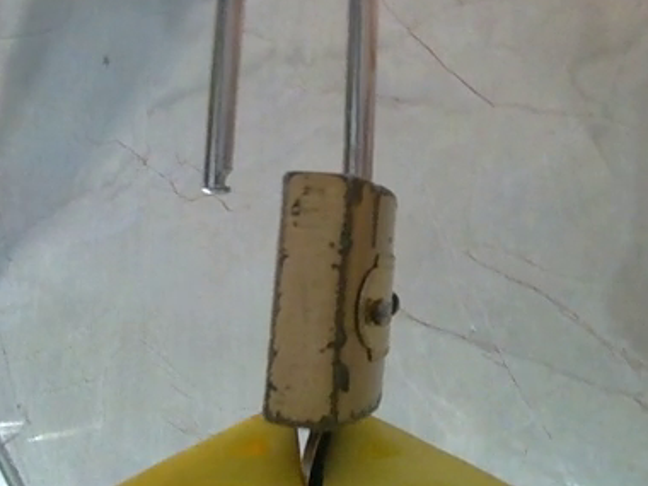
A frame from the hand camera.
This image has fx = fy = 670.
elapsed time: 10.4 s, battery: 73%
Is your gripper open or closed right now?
Closed, or nearly so
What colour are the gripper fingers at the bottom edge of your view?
Yellow
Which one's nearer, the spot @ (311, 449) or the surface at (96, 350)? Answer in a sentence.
Of the two, the spot @ (311, 449) and the surface at (96, 350), the one nearest the camera is the spot @ (311, 449).
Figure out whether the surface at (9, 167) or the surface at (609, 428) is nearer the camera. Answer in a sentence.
In this photo, of the surface at (609, 428) and the surface at (9, 167), the one closer to the camera is the surface at (609, 428).
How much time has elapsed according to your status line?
10.4 s
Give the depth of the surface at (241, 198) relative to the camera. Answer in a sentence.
In camera coordinates, the surface at (241, 198) has a depth of 194 mm.
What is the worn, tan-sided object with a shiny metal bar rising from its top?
It is a padlock with its long shackle unlocked.
